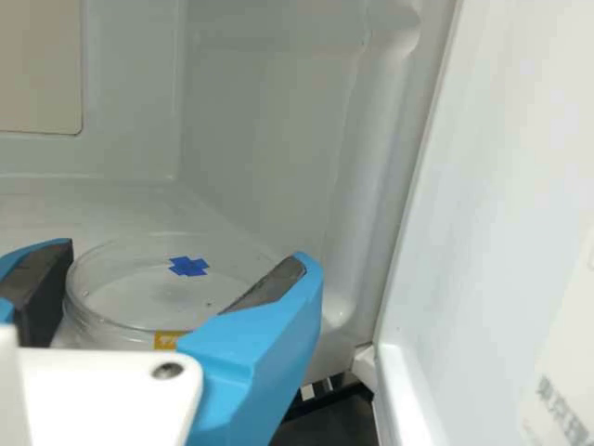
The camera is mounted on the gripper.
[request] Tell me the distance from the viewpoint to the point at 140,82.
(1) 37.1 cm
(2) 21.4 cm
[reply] (1) 37.1 cm
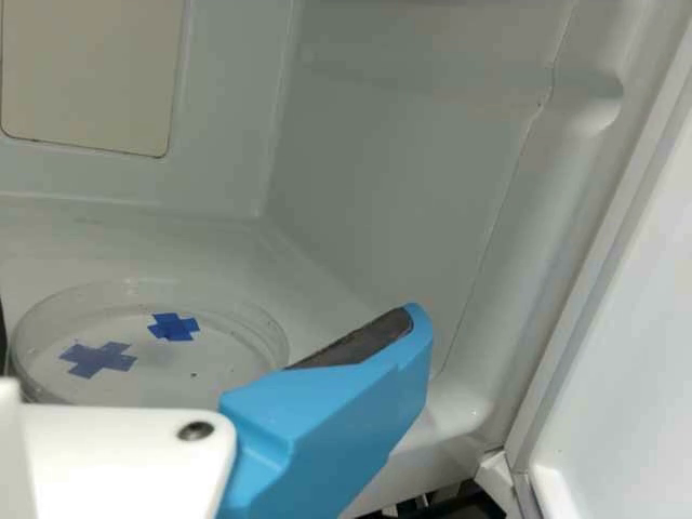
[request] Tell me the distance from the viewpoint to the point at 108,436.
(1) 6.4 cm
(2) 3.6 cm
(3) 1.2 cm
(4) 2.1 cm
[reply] (1) 6.4 cm
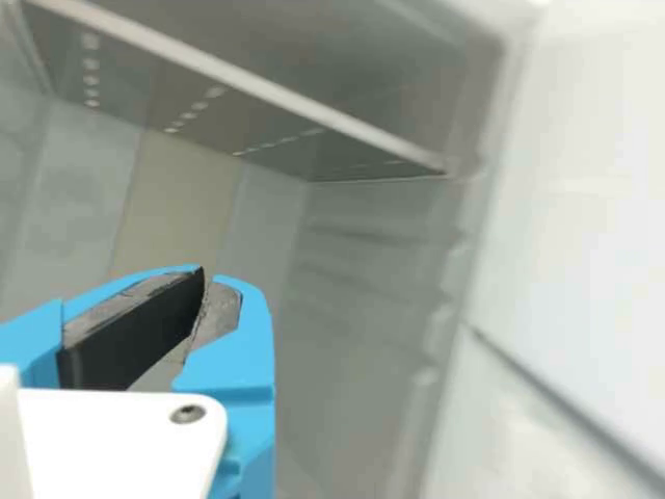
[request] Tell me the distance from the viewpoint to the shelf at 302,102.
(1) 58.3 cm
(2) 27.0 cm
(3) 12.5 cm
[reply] (2) 27.0 cm
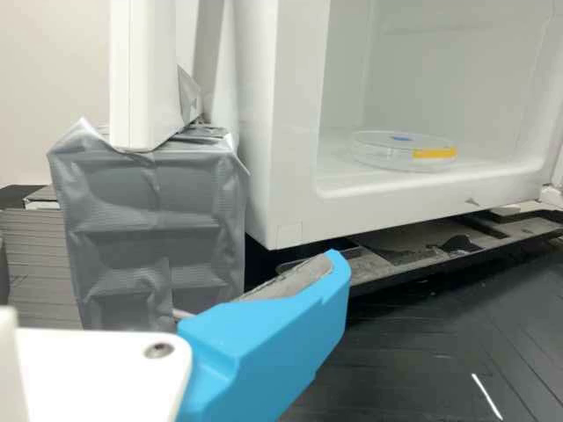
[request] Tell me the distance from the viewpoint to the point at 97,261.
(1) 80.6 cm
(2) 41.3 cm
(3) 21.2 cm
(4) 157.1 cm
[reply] (3) 21.2 cm
